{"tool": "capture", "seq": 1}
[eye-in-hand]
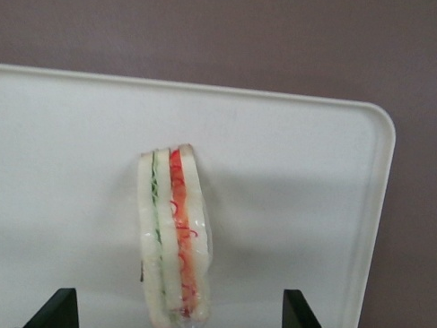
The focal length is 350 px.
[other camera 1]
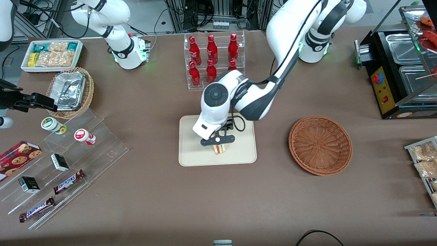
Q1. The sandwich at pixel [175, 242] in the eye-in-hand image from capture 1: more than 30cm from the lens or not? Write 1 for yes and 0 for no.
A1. 0

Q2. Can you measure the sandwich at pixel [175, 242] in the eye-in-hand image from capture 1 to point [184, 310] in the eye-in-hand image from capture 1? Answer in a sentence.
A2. Going straight from the sandwich at pixel [175, 242] in the eye-in-hand image from capture 1 to point [184, 310] in the eye-in-hand image from capture 1 covers 5.2cm.

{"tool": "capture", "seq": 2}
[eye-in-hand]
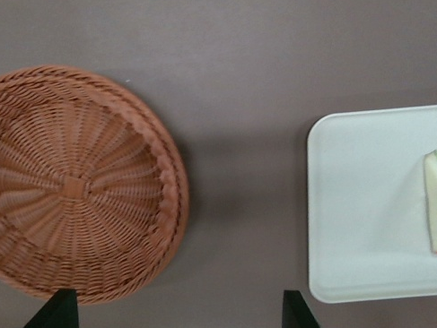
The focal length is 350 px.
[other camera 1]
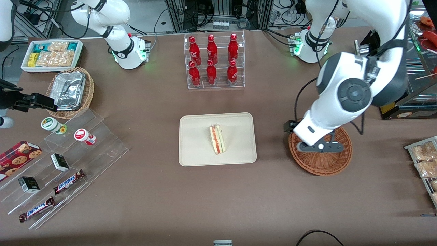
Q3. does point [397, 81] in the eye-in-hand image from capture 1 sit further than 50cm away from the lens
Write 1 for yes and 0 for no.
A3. 0

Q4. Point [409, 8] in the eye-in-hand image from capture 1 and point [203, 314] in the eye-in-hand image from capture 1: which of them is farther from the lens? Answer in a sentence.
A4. In terms of distance to the camera, between point [409, 8] in the eye-in-hand image from capture 1 and point [203, 314] in the eye-in-hand image from capture 1 the larger belongs to point [409, 8] in the eye-in-hand image from capture 1.

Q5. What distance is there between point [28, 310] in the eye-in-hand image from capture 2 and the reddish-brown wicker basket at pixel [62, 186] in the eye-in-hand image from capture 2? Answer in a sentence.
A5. Going straight from point [28, 310] in the eye-in-hand image from capture 2 to the reddish-brown wicker basket at pixel [62, 186] in the eye-in-hand image from capture 2 covers 21.1cm.

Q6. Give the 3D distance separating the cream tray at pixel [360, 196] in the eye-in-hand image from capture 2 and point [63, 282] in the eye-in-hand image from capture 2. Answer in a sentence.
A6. From the cream tray at pixel [360, 196] in the eye-in-hand image from capture 2 to point [63, 282] in the eye-in-hand image from capture 2 it is 40.7cm.

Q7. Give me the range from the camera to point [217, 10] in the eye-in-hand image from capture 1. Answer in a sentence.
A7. Point [217, 10] in the eye-in-hand image from capture 1 appears at a camera distance of 29.8cm.

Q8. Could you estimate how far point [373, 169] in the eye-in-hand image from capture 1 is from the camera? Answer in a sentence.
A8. Measured from the camera, point [373, 169] in the eye-in-hand image from capture 1 is 33.1cm away.

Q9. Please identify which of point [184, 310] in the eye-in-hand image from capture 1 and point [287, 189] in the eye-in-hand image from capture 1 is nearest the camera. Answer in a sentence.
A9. For point [184, 310] in the eye-in-hand image from capture 1 versus point [287, 189] in the eye-in-hand image from capture 1, closer to the camera is point [184, 310] in the eye-in-hand image from capture 1.

